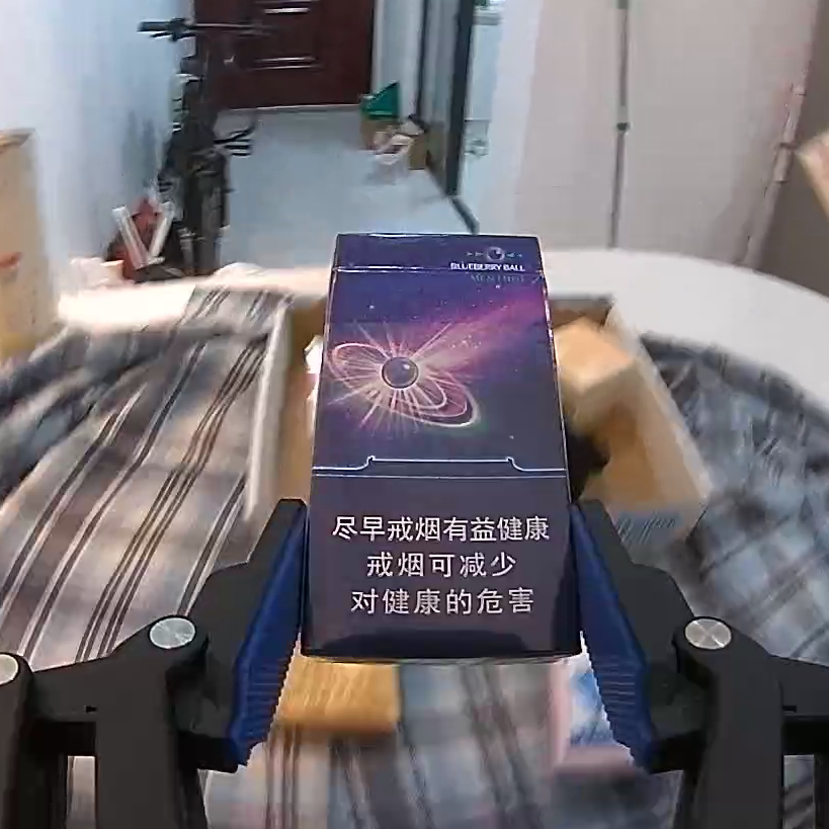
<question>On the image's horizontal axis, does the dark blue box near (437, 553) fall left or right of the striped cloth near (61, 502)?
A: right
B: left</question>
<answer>A</answer>
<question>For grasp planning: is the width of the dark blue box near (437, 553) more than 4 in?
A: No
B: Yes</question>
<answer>A</answer>
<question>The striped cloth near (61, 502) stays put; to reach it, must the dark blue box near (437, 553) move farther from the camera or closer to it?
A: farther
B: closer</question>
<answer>A</answer>
